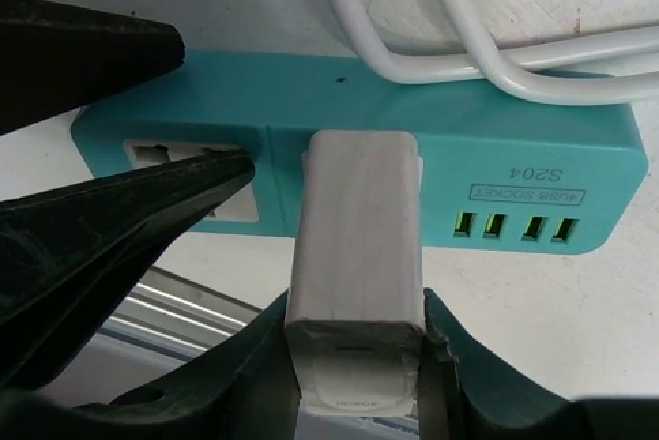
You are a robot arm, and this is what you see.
Moving the blue adapter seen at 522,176 toward the white charger block seen at 354,323: is that a move to the left or to the right in this view?
left
Image-space vertical direction needed to move the blue adapter onto the white charger block seen at 354,323: up or down?
down
In terms of width, is the white charger block seen at 354,323 smaller than 6 cm? Reply YES or NO.
YES
